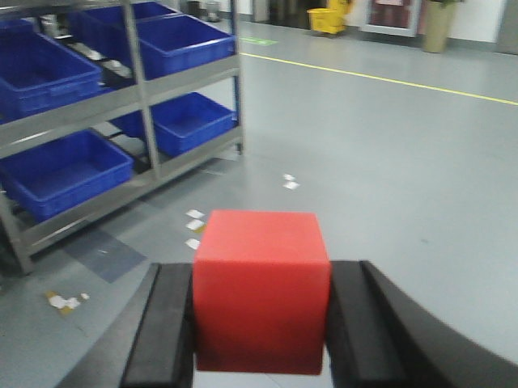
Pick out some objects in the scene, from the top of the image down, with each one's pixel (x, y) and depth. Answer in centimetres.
- blue plastic bin: [9, 27], 154.8 cm
- blue plastic bin: [102, 30], 179.1 cm
- blue plastic bin: [178, 43], 202.4 cm
- blue plastic bin: [38, 74], 165.4 cm
- blue plastic bin: [184, 123], 217.6 cm
- metal shelf rack: [19, 136], 131.3 cm
- blue plastic bin: [50, 179], 174.6 cm

